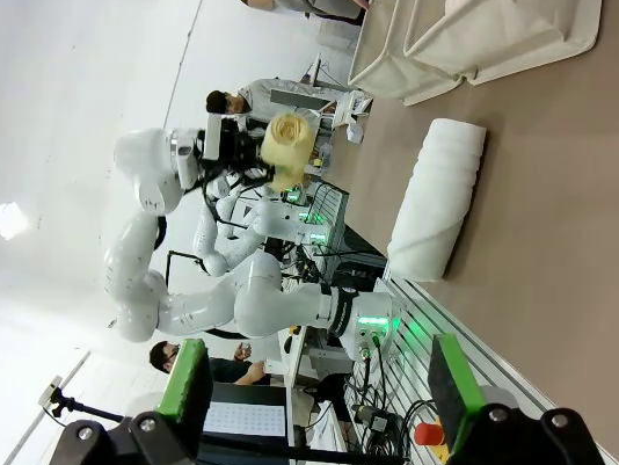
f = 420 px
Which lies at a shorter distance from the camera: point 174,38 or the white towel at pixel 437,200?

The white towel at pixel 437,200 is in front.

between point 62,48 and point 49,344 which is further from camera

Point 62,48, I'd say.

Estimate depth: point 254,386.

Depth: 1.4 metres.

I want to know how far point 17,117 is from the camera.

It's about 4.4 metres away.

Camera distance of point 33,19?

It's roughly 4.3 metres from the lens.

